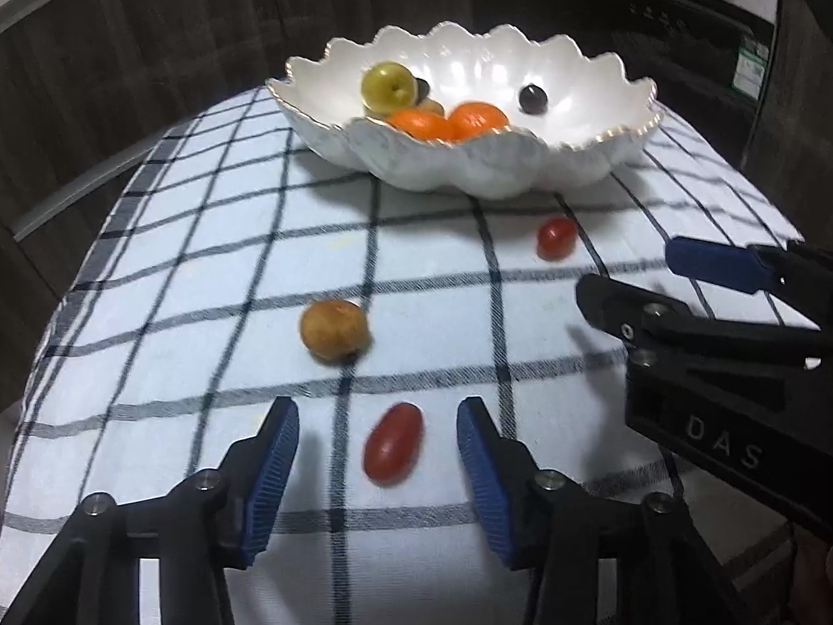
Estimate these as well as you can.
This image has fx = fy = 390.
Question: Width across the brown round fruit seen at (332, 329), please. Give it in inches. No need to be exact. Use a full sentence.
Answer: The brown round fruit seen at (332, 329) has a width of 1 in.

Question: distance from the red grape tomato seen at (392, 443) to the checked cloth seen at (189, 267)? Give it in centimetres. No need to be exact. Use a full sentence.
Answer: The vector from the red grape tomato seen at (392, 443) to the checked cloth seen at (189, 267) has a length of 17 cm.

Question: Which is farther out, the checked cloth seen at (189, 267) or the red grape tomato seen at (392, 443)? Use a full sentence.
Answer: Between the checked cloth seen at (189, 267) and the red grape tomato seen at (392, 443), the one lying at greater depth is the checked cloth.

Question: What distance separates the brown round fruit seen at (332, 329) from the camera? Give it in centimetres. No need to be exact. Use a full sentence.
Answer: From the lens, the brown round fruit seen at (332, 329) is about 15 cm away.

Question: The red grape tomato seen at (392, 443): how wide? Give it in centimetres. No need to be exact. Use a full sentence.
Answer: The width across the red grape tomato seen at (392, 443) works out to 2 cm.

